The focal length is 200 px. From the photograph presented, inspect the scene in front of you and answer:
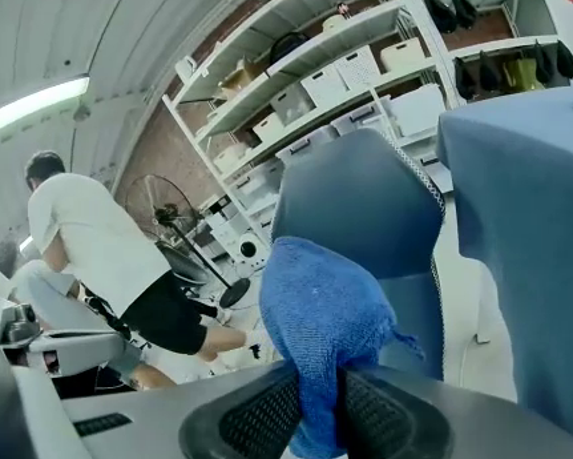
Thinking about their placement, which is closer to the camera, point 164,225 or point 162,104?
point 164,225

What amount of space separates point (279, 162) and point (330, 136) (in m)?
0.450

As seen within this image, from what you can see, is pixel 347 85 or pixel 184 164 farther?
pixel 184 164

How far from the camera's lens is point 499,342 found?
1.321 ft

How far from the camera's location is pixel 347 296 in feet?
0.313

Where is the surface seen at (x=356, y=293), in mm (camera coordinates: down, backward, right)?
(33, -96, 36)

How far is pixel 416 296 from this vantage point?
397 millimetres

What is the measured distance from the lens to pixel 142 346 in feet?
7.745

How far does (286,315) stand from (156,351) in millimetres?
3037

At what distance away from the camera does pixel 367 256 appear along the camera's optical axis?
1.551 ft

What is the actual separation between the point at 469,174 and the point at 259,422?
0.388 metres

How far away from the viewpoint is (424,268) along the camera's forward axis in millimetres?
405

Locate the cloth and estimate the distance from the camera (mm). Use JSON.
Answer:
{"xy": [318, 305], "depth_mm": 95}

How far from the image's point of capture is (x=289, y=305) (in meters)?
0.100

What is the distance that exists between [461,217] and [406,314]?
247 mm

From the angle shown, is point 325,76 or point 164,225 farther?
point 164,225

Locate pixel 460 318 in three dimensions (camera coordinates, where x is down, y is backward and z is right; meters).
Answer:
(0.353, -0.584, 0.713)

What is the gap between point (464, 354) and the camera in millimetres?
467
